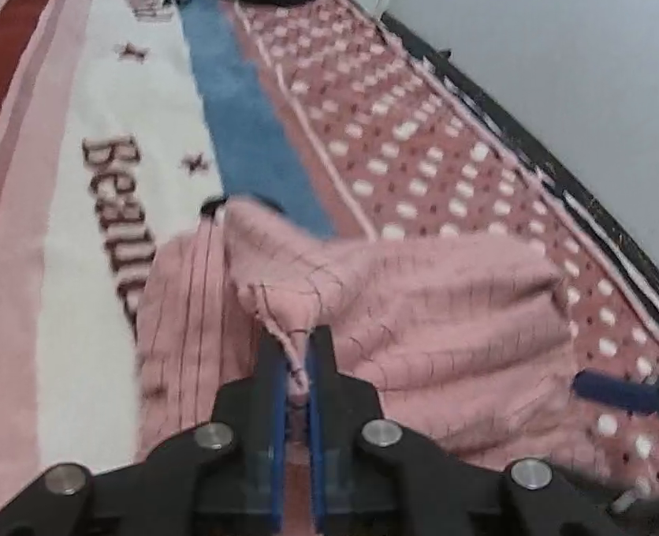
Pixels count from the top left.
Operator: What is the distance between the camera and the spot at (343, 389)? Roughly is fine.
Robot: 0.10 m
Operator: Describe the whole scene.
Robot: A black gripper with blue inner edges pinches a piece of pink cloth with thin dark lines. The cloth lies on a larger fabric with stripes, white polka dots, stars and some lettering. A plain pale grey surface is visible at the upper right.
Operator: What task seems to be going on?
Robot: Gripping or folding cloth
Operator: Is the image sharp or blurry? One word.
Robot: Blurry
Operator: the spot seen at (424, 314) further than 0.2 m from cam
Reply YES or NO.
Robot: YES
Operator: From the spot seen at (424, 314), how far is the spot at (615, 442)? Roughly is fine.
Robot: 0.19 m
